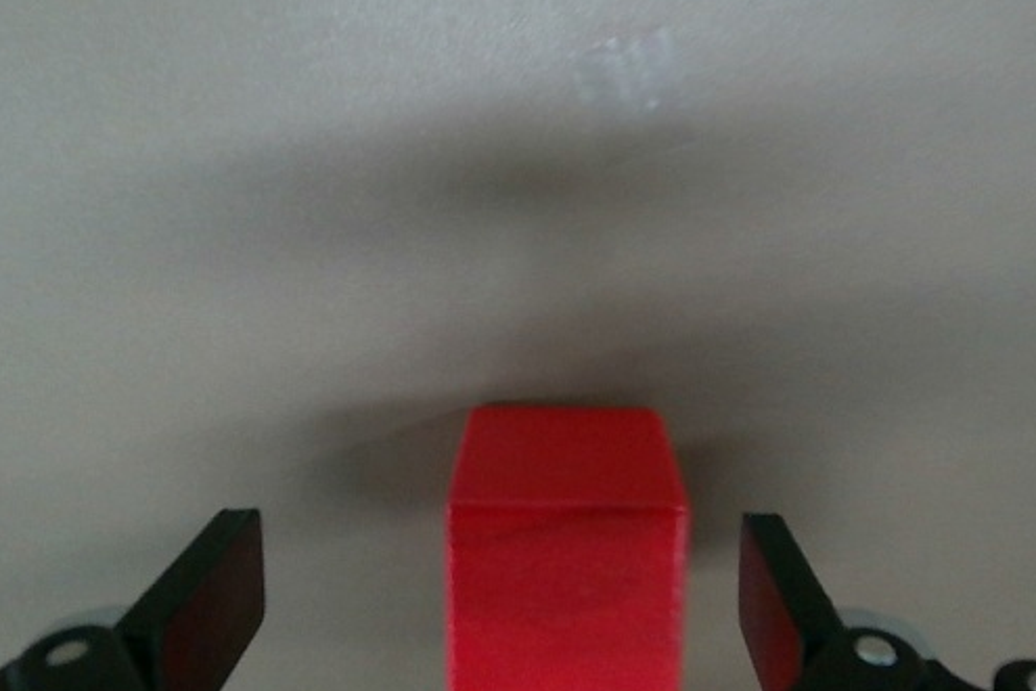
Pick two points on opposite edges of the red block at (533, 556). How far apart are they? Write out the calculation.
Physical size ~ 4.5 cm
Endpoints: (448, 555), (684, 559)
Size in the image = sqrt((684 - 448)**2 + (559 - 555)**2) = 236 px
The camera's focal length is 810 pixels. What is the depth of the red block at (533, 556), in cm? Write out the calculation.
Distance from the camera = focal length * physical size / size in the image = 810 * 4.5 / 236 = 15.4 cm
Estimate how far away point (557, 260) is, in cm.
19.4
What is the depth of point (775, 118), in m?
0.19
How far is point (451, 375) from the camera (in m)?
0.20
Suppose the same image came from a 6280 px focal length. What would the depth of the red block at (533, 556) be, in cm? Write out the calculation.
Distance from the camera = focal length * physical size / size in the image = 6280 * 4.5 / 236 = 119.7 cm
